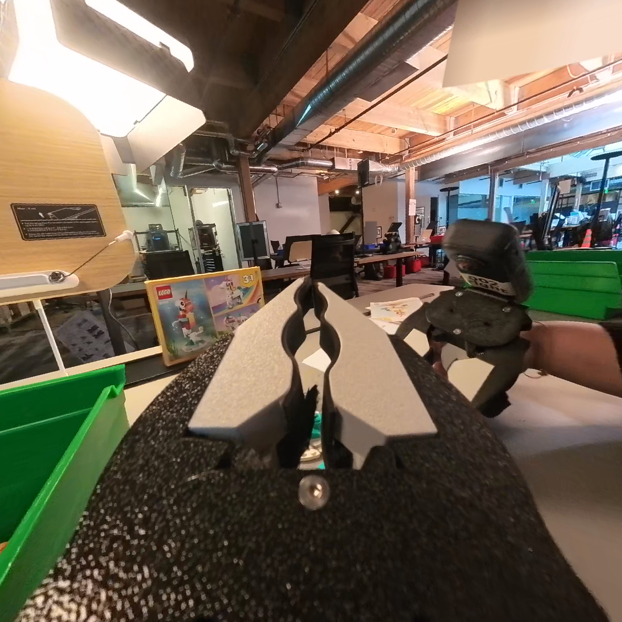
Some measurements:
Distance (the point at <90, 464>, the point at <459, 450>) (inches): 6.1
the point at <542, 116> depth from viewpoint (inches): 173.1
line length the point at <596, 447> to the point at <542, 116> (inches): 256.8
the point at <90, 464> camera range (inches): 4.7
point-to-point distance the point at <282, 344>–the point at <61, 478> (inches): 3.7
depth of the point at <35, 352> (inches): 118.5
